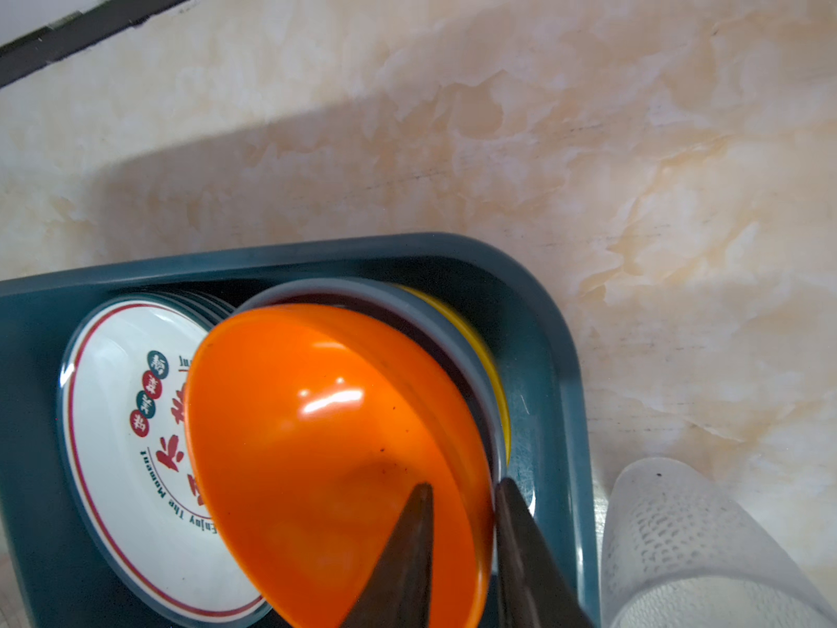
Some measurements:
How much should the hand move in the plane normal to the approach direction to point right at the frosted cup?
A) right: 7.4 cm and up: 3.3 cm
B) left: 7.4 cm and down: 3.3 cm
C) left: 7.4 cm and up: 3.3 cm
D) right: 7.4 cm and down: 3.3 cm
D
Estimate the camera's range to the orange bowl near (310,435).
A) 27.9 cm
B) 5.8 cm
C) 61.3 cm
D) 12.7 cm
D
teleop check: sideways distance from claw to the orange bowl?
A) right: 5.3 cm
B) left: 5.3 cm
B
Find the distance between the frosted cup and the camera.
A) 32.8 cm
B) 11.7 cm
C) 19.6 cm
B
